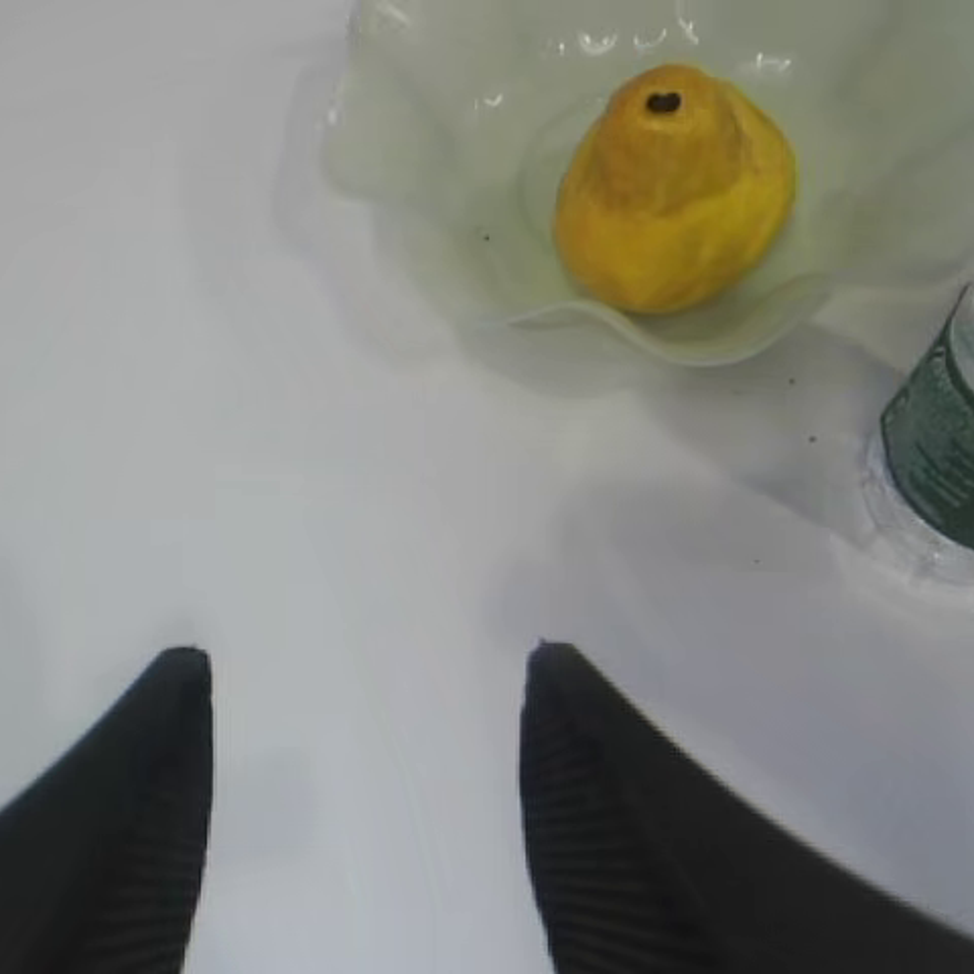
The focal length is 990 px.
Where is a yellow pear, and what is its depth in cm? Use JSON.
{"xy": [676, 193], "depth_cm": 28.9}
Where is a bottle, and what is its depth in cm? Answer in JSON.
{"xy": [928, 485], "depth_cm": 25.7}
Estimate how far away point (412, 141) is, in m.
0.362
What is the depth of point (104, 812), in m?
0.082
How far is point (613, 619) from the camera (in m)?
0.298
